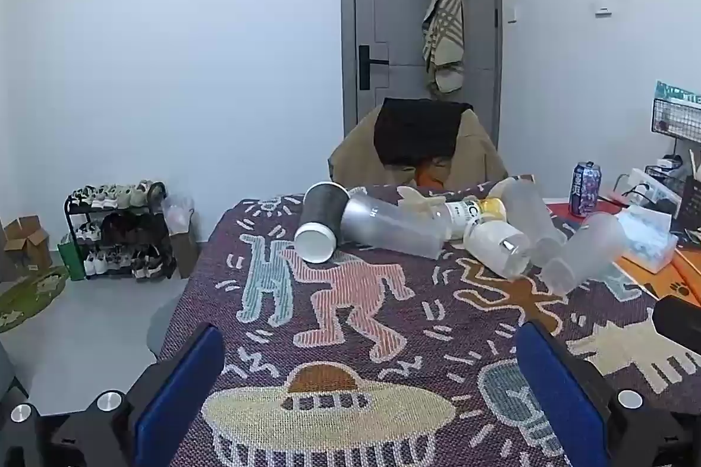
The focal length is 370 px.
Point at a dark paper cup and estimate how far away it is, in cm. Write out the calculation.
Position in the image: (317, 236)
Edges: (301, 217), (340, 227)
Size in the image = sqrt((340 - 301)^2 + (227 - 217)^2) = 40 px
Physical size ≈ 6.3 cm
Depth = focal length * physical size / size in the image = 370 * 6.3 / 40 = 58.3 cm
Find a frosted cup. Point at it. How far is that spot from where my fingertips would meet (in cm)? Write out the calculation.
Where the fingertips would meet: at (369, 317), depth ≈ 13.1 cm
Frosted cup: at (370, 220), depth ≈ 55.9 cm
Forward = object depth - fingertip depth = 55.9 - 13.1 = 42.8 cm
Right of the fingertips ≈ 0.2 cm
Down from the fingertips ≈ -3.7 cm
Total distance = sqrt(forward^2 + right^2 + down^2) = sqrt(42.8^2 + 0.2^2 + (-3.7)^2) = 43.0 cm
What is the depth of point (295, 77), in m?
1.75
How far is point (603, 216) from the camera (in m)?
0.50
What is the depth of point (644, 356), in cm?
32.2
